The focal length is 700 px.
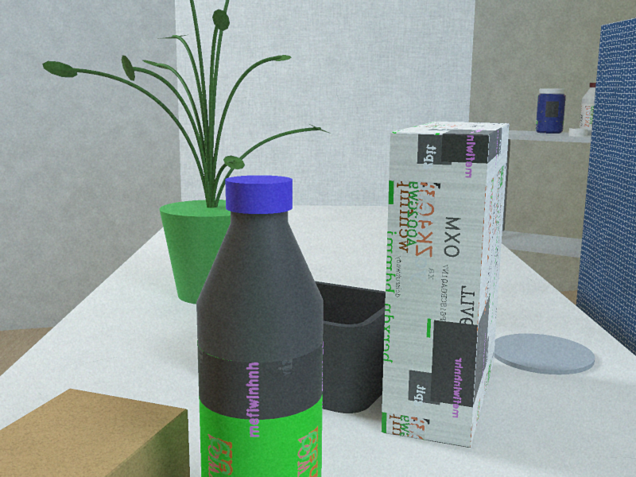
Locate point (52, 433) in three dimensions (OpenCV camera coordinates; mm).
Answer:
(-132, 97, 348)

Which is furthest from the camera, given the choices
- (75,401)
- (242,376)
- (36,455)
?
(75,401)

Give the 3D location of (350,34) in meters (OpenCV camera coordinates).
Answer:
(0.060, -0.380, 1.305)

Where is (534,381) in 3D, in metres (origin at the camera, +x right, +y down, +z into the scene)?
(0.172, 0.113, 0.557)

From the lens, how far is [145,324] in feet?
2.23

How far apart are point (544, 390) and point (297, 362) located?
0.992 ft

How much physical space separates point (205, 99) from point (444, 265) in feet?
1.30

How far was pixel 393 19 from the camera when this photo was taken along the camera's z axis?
1299 millimetres

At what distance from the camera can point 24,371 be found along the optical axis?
0.57 m

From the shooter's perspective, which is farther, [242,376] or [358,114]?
[358,114]

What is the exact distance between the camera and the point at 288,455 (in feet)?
1.03

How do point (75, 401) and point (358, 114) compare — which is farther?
point (358, 114)

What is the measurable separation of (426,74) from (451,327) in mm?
961

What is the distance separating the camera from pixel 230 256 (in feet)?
1.00

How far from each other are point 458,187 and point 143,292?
47.0 centimetres

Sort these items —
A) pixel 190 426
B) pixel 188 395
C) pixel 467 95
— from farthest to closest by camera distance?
pixel 467 95 > pixel 188 395 > pixel 190 426

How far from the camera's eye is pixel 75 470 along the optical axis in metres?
0.32

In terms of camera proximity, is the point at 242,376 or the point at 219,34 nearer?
the point at 242,376

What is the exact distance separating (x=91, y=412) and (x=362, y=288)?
0.866 feet

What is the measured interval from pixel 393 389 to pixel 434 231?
0.11 m

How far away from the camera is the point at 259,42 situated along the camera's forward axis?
1.31m

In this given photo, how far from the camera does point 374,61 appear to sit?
4.315 feet

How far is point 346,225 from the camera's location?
3.867 feet
